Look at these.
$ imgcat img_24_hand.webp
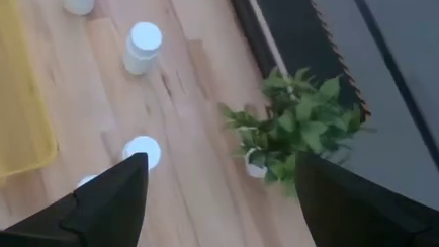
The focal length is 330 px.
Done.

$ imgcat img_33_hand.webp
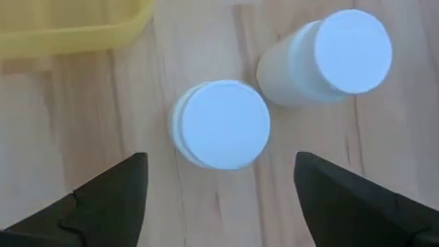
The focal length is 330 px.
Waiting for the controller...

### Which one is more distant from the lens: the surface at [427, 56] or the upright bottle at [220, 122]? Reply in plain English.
I'd go with the surface at [427, 56].

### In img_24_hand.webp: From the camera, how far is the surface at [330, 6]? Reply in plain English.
I'd estimate 147.9cm.

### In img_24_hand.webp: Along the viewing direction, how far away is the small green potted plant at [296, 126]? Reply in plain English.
Its depth is about 33.5cm.

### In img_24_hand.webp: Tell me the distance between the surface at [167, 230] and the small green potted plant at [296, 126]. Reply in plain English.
roughly 19.4cm

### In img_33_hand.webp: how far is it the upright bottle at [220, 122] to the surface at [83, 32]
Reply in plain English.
Straight line: 6.7cm.

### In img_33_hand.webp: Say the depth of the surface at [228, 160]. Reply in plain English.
Roughly 13.0cm.

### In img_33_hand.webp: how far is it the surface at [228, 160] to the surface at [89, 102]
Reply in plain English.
My estimate is 9.9cm.

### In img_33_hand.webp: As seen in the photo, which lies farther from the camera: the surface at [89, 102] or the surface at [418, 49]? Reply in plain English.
The surface at [418, 49] is further.

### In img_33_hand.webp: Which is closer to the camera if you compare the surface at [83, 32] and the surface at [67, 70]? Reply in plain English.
Looks like the surface at [83, 32].

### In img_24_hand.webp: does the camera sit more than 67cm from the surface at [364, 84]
Yes

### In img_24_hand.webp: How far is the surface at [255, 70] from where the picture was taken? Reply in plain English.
Roughly 49.2cm.

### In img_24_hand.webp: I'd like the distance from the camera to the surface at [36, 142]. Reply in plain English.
Maybe 36.0cm.

